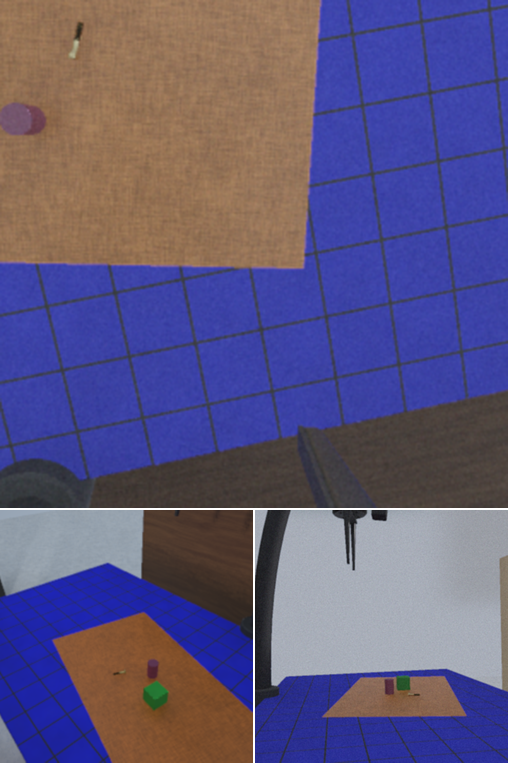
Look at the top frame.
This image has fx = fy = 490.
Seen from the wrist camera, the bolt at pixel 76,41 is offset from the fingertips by 7 centimetres left.
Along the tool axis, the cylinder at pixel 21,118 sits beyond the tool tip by 26 centimetres.
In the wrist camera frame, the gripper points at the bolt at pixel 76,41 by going up.
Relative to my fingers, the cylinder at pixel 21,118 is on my left.
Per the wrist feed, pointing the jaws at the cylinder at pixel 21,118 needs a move up.
